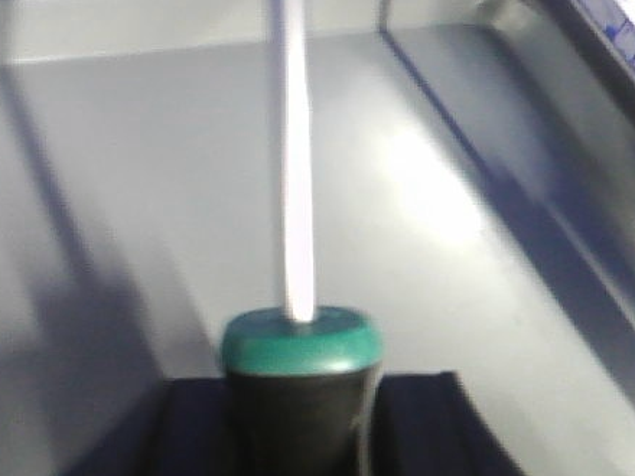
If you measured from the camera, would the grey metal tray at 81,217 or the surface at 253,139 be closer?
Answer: grey metal tray at 81,217
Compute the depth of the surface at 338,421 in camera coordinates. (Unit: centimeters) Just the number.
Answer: 9.6
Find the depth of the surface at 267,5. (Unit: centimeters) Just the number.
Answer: 25.3
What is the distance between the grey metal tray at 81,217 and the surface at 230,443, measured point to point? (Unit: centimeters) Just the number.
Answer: 11.1
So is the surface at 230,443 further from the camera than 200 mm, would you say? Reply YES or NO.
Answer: NO.
